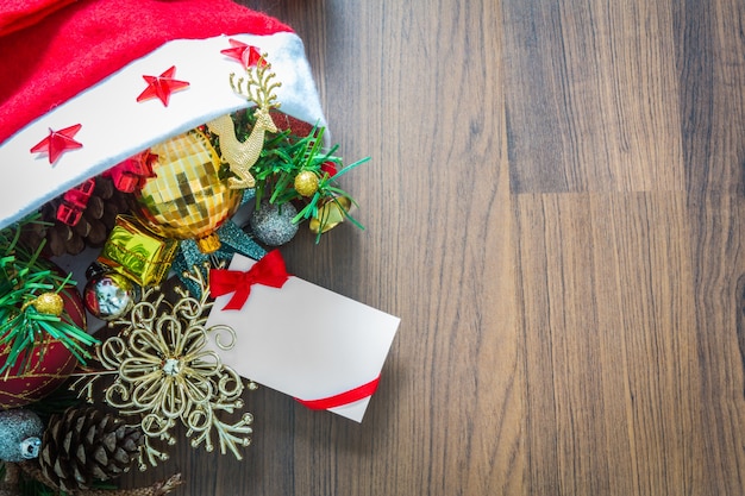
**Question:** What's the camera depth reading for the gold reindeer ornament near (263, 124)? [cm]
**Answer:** 50.3

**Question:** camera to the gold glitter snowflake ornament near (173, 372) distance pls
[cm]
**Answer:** 54.7

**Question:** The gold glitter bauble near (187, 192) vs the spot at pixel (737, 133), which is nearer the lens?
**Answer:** gold glitter bauble near (187, 192)

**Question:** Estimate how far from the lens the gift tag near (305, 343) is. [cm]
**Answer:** 57.5

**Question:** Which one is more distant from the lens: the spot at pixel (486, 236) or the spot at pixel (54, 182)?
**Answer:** spot at pixel (486, 236)

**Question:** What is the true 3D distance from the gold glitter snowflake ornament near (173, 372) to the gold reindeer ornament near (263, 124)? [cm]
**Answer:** 14.0

